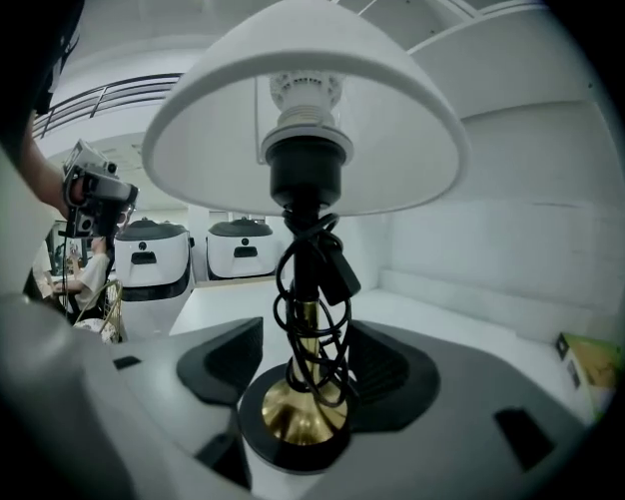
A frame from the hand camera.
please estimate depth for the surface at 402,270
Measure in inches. 17 in
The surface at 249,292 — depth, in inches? 18 in
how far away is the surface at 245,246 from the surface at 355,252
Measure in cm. 86 cm
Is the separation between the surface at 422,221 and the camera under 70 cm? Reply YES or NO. YES
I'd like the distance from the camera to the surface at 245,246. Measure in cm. 103 cm
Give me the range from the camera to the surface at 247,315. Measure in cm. 32 cm
